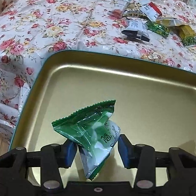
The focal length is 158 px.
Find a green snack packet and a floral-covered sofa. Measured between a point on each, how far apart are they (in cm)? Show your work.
Green snack packet: at (92, 132), depth ~ 13.4 cm
Floral-covered sofa: at (46, 26), depth ~ 27.2 cm
Difference in the image plane ~ 19.7 cm
Depth difference = 27.2 - 13.4 = 13.8 cm
Straight-line distance = sqrt(difference in the image plane**2 + depth difference**2) = sqrt(19.7**2 + 13.8**2) = 24.1 cm
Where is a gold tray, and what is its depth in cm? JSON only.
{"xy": [171, 94], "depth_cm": 25.6}
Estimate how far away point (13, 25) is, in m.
0.269
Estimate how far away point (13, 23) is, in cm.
27.1
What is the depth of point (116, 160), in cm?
19.2
